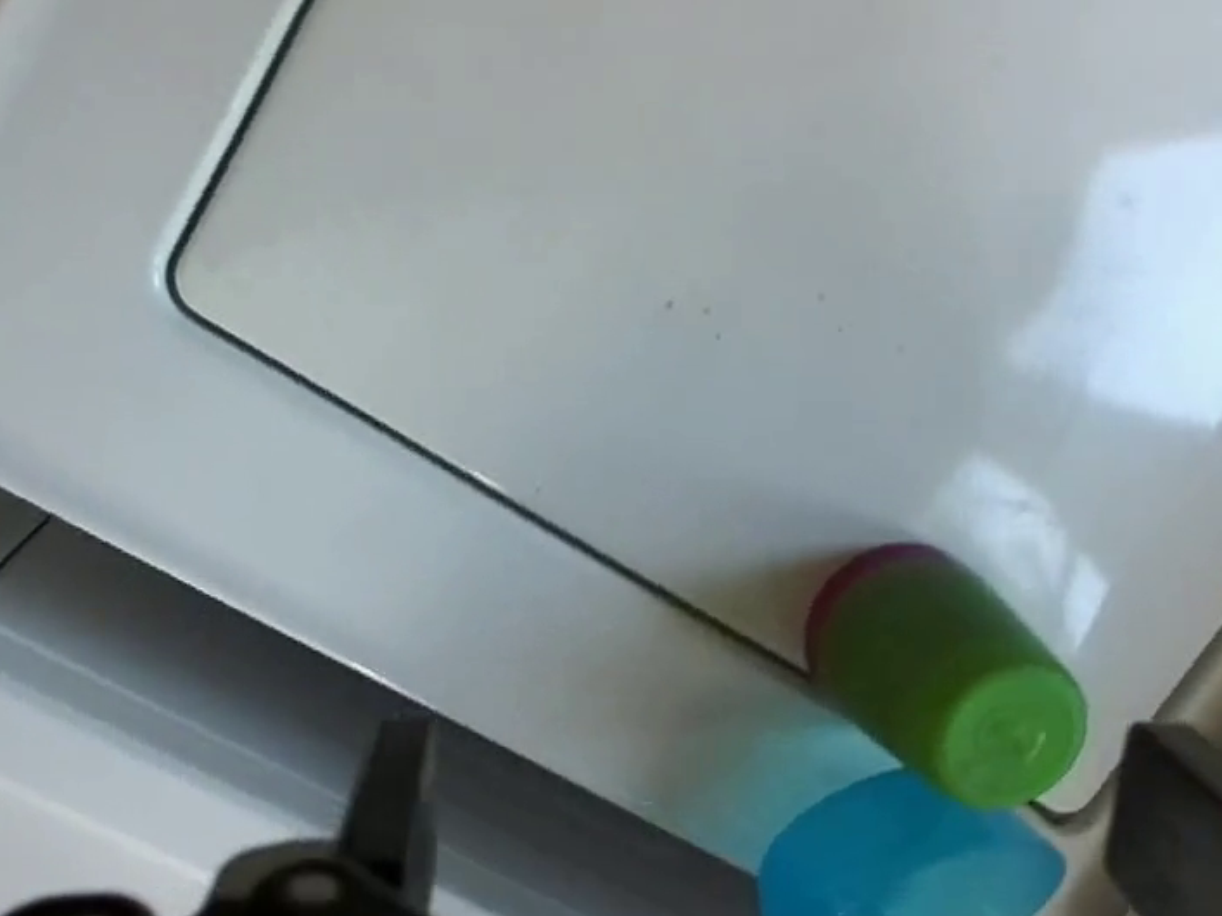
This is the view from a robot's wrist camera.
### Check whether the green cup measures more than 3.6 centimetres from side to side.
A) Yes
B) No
A

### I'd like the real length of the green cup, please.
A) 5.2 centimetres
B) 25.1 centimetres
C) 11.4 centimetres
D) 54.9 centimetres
C

